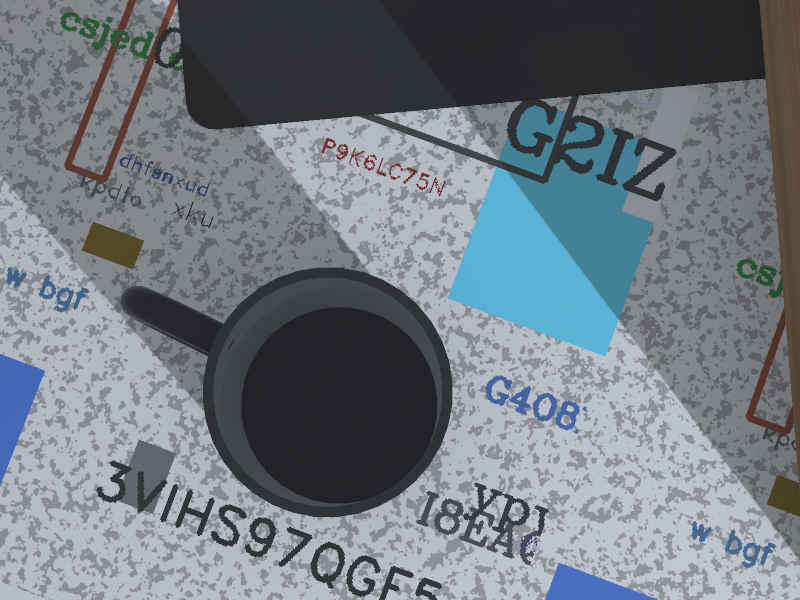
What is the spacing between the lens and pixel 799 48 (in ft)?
1.89

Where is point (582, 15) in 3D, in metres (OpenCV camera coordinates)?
(0.062, -0.097, 0.632)

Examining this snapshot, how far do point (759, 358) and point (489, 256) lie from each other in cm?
9.7

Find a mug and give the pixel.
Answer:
(317,387)

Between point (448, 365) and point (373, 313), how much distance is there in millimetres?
94

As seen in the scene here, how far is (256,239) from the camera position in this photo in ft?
2.05

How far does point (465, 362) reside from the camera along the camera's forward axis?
24.43 inches

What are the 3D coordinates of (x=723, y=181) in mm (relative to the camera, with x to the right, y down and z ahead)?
(109, -40, 626)

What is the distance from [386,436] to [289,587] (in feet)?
0.20

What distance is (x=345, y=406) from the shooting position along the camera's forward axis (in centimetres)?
61.5

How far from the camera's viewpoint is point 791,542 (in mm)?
614

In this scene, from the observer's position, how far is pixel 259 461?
0.61m

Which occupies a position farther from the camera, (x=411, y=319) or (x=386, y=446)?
(x=386, y=446)

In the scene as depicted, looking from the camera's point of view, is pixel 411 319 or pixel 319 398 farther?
pixel 319 398

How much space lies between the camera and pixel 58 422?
619mm

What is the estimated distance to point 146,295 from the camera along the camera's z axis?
1.797 ft

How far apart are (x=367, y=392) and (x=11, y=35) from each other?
173mm
